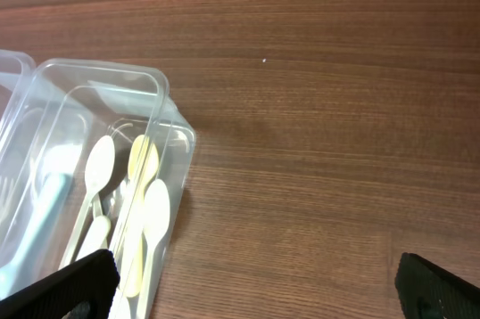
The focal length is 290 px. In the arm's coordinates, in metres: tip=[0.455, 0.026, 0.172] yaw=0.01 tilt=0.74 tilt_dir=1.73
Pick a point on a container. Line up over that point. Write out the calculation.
Container: pixel (77, 101)
Where the gripper would land: (283, 254)
Offset right in the picture ≈ -0.203 m
Offset up in the picture ≈ 0.145 m
Picture right, in the arm's axes = (cos(yaw), sin(yaw)) = (cos(0.01), sin(0.01)) = (1.000, 0.010)
Picture up, in the arm's axes = (-sin(yaw), cos(yaw)) = (-0.010, 1.000)
Move = offset right × picture right + offset up × picture up = -0.203 × (1.000, 0.010) + 0.145 × (-0.010, 1.000) = (-0.204, 0.143) m
New position = tip + move = (0.455, 0.026) + (-0.204, 0.143) = (0.251, 0.169) m
Length of the move = √((-0.204)² + 0.143²) = 0.249 m
Lined up already (within 0.02 m)? 0.249 ≥ 0.02, so no
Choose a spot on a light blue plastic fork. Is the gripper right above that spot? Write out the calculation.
Light blue plastic fork: pixel (5, 275)
Where the gripper would land: (283, 254)
Offset right in the picture ≈ -0.288 m
Offset up in the picture ≈ -0.026 m
Picture right, in the arm's axes = (cos(yaw), sin(yaw)) = (cos(0.01), sin(0.01)) = (1.000, 0.010)
Picture up, in the arm's axes = (-sin(yaw), cos(yaw)) = (-0.010, 1.000)
Move = offset right × picture right + offset up × picture up = -0.288 × (1.000, 0.010) + (-0.026) × (-0.010, 1.000) = (-0.288, -0.029) m
New position = tip + move = (0.455, 0.026) + (-0.288, -0.029) = (0.167, -0.003) m
Length of the move = √((-0.288)² + (-0.029)²) = 0.289 m
Lined up (within 0.02 m)? 0.289 ≥ 0.02, so no
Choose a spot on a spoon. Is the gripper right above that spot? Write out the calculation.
Spoon: pixel (99, 168)
Where the gripper would land: (283, 254)
Offset right in the picture ≈ -0.191 m
Offset up in the picture ≈ 0.083 m
Picture right, in the arm's axes = (cos(yaw), sin(yaw)) = (cos(0.01), sin(0.01)) = (1.000, 0.010)
Picture up, in the arm's axes = (-sin(yaw), cos(yaw)) = (-0.010, 1.000)
Move = offset right × picture right + offset up × picture up = -0.191 × (1.000, 0.010) + 0.083 × (-0.010, 1.000) = (-0.192, 0.081) m
New position = tip + move = (0.455, 0.026) + (-0.192, 0.081) = (0.263, 0.107) m
Length of the move = √((-0.192)² + 0.081²) = 0.208 m
Lined up (within 0.02 m)? 0.208 ≥ 0.02, so no
